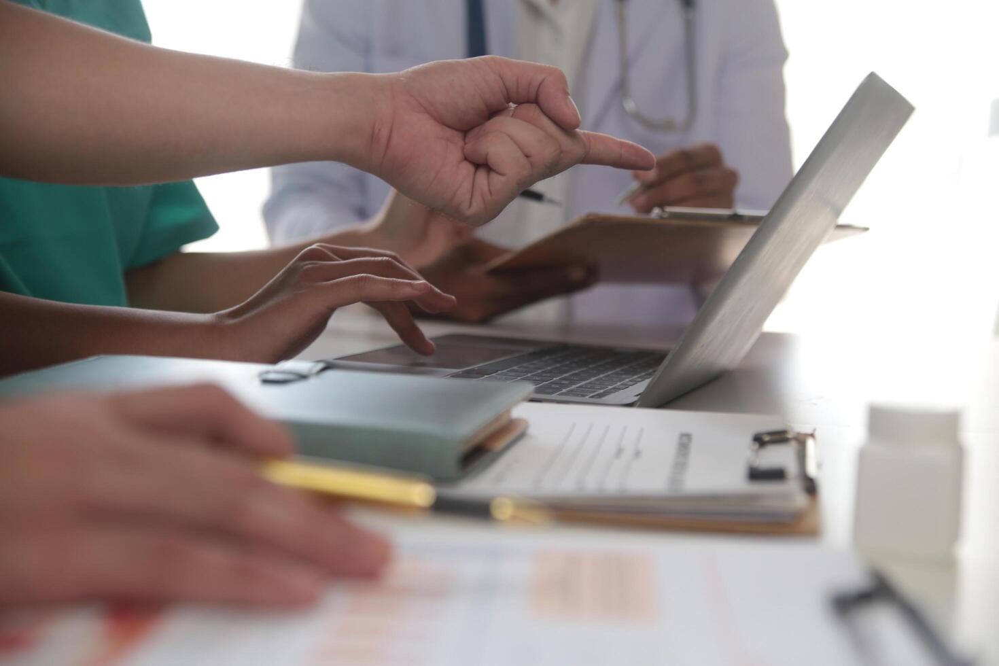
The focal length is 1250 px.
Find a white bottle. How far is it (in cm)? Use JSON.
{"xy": [909, 483], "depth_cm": 56.8}
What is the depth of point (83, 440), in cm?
48.1
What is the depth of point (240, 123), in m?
0.78
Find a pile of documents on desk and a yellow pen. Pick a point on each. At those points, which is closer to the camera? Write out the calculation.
Pile of documents on desk: pixel (646, 466), depth ≈ 62.8 cm
Yellow pen: pixel (395, 491), depth ≈ 51.5 cm
Compare the depths: 51.5 < 62.8
Closer to the camera: yellow pen
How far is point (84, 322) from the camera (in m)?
0.91
